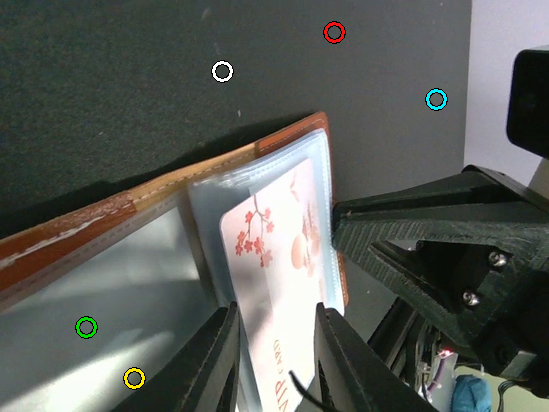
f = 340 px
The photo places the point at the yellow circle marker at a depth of 8.2 cm.
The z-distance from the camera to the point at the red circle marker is 15.6 cm.
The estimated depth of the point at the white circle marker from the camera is 10.1 cm.
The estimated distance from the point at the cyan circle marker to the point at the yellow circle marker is 36.5 cm.
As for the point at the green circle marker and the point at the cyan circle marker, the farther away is the point at the cyan circle marker.
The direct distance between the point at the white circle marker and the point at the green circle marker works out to 7.7 cm.
